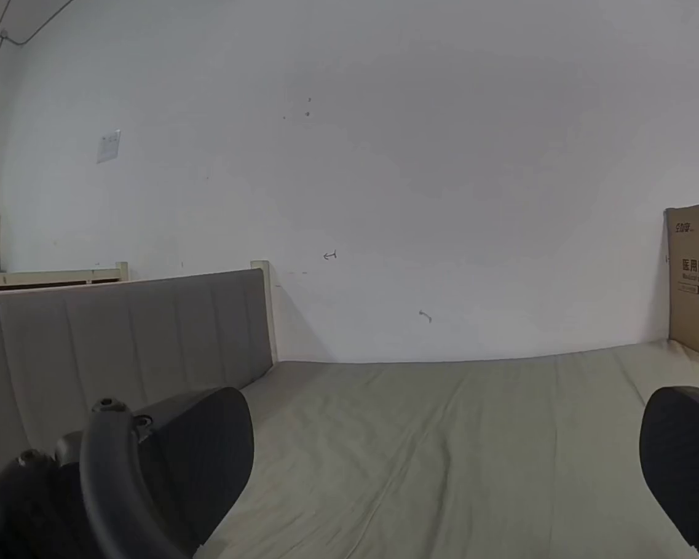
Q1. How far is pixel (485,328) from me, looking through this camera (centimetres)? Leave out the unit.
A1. 114.1

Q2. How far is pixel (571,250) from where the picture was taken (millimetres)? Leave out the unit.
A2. 1023

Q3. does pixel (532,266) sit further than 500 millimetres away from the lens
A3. Yes.

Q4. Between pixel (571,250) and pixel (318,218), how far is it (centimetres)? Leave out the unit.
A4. 92.2

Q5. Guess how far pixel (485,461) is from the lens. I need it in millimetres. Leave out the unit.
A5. 567

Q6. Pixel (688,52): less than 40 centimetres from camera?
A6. No.

